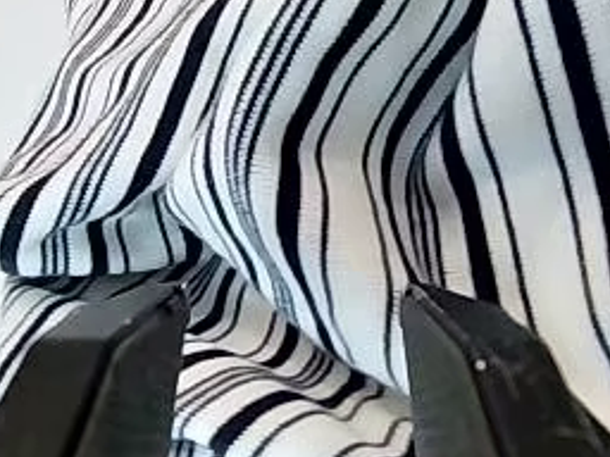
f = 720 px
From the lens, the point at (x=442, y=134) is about 5.3 inches away.
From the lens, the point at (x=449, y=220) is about 5.1 inches away.
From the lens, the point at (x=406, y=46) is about 5.3 inches away.
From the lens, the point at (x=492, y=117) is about 5.1 inches away.
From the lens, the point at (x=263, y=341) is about 5.7 inches away.
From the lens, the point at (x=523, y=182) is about 4.9 inches away.
